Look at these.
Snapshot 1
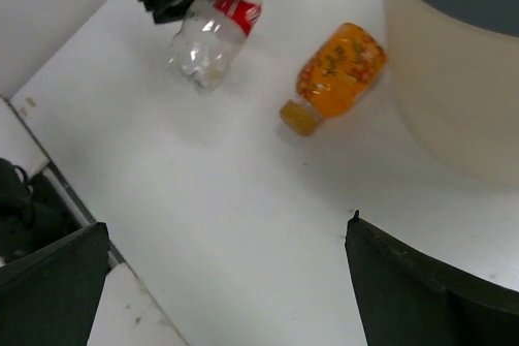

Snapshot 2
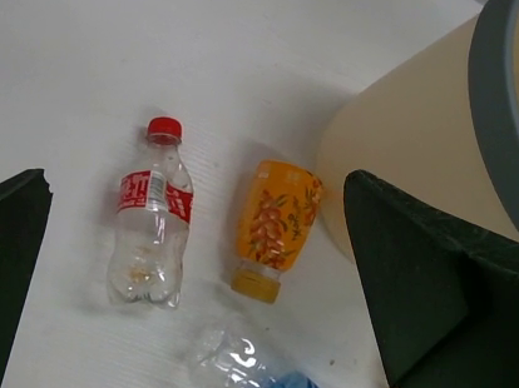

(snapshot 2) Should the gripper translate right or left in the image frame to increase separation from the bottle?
Right.
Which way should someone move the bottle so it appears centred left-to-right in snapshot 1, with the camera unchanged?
Left.
